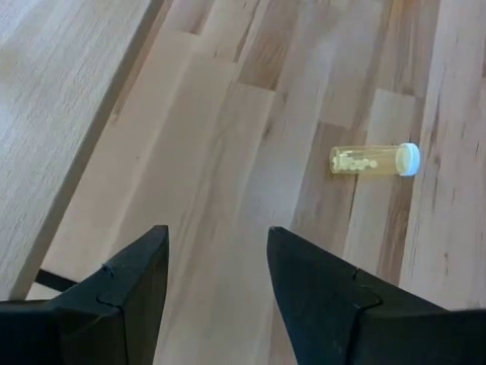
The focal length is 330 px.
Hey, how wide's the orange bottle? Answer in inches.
1.0 inches
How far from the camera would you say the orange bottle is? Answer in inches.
11.0 inches
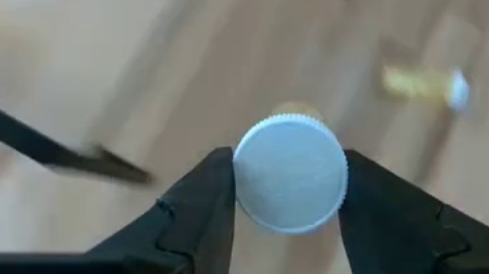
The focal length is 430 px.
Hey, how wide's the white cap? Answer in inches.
1.0 inches
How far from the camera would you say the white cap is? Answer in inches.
3.8 inches
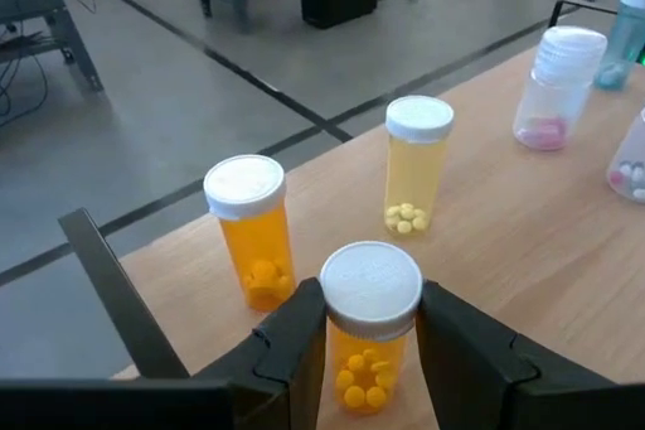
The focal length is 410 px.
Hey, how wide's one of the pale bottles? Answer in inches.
1.4 inches
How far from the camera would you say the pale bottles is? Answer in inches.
8.9 inches
